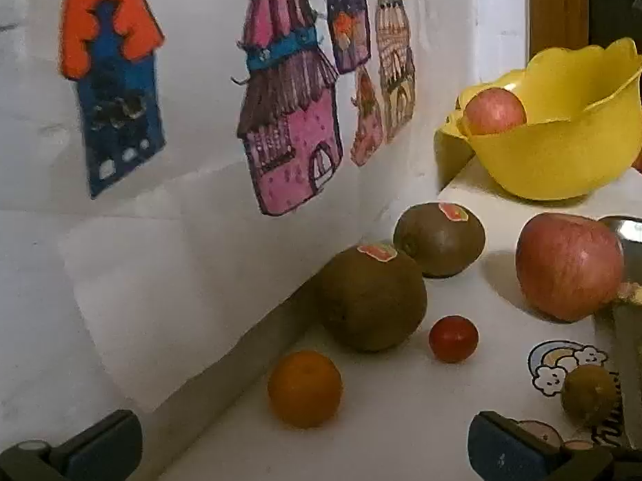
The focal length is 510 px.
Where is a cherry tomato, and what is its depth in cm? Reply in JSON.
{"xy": [452, 338], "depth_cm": 25.0}
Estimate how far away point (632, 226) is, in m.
0.368
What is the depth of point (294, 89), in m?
0.228
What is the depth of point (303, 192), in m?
0.248
